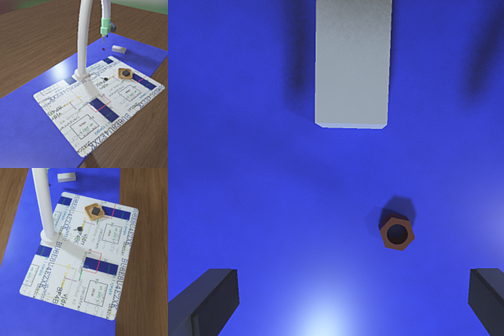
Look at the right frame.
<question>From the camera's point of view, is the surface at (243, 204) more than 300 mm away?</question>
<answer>no</answer>
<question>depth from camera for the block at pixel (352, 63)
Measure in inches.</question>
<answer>approx. 4 in</answer>
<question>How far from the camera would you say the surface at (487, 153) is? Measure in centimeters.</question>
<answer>approx. 14 cm</answer>
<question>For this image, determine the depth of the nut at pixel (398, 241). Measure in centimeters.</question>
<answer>approx. 14 cm</answer>
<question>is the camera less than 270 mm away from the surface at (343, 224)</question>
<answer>yes</answer>
